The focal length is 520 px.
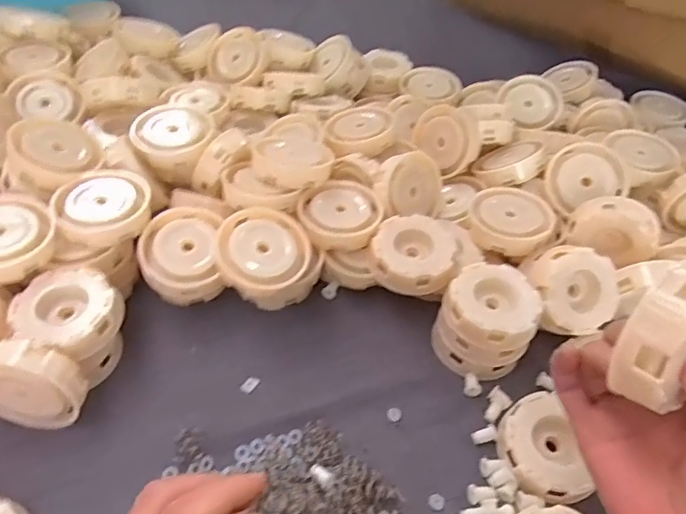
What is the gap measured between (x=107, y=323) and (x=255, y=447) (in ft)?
0.421

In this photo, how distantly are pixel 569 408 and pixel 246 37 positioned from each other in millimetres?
495

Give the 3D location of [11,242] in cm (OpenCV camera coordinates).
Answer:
(-23.0, -1.0, 35.9)

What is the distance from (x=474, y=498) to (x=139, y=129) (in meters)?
0.384

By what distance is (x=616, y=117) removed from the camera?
0.551 m

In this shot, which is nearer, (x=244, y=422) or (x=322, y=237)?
(x=244, y=422)

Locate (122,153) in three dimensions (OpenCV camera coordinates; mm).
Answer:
(-179, -85, 422)

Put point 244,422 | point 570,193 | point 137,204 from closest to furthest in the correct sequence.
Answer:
point 244,422 → point 137,204 → point 570,193

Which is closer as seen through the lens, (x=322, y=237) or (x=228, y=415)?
(x=228, y=415)

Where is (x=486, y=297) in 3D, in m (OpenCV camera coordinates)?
(0.105, 0.029, 0.378)

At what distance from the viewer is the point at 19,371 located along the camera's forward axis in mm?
313

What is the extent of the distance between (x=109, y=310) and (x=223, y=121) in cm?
24.5

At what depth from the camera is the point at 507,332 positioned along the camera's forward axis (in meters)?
0.349

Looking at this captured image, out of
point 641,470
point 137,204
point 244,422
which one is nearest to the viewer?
point 641,470

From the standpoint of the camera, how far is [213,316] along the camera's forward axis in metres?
0.415

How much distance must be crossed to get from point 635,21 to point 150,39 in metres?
0.545

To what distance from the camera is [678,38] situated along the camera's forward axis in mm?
571

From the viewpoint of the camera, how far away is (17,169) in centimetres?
39.4

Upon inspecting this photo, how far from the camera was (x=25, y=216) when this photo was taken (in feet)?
1.205

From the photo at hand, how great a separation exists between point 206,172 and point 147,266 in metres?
0.099

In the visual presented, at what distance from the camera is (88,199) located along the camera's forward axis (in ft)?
1.257

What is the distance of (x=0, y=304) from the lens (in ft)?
1.150

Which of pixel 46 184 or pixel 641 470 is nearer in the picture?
pixel 641 470
